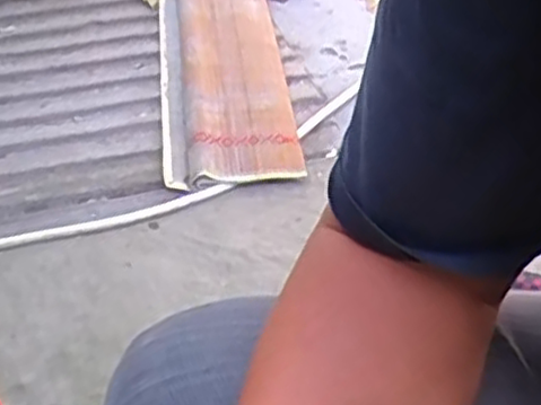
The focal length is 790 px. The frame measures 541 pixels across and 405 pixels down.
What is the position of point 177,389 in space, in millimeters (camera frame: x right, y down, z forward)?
(-45, 90, 378)

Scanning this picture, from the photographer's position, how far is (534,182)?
0.298m

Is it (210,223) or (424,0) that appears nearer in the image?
(424,0)

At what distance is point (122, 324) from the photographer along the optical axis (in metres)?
1.270

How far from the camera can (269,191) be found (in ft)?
5.092

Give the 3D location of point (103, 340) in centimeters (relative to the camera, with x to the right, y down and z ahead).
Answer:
(-26.5, 21.8, 124.1)

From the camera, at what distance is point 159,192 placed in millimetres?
1550

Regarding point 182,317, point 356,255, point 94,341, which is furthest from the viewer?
point 94,341

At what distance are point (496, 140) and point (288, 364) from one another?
122mm

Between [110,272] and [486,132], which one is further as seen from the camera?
[110,272]

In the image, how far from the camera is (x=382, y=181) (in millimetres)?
307

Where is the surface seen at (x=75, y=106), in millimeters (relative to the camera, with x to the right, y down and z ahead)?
(-421, -207, 1686)

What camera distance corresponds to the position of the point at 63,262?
1.425 m

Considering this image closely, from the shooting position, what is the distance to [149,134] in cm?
162.4

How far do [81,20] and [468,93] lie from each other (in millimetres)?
1584

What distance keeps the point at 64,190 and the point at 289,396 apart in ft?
4.327

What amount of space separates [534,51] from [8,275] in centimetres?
128.0

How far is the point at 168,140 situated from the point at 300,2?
1.687ft

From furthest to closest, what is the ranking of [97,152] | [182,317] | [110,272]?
[97,152]
[110,272]
[182,317]

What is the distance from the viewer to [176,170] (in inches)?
61.84

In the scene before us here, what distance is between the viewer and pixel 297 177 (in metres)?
1.577

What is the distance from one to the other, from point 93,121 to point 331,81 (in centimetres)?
52.9

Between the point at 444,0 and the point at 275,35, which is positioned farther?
the point at 275,35
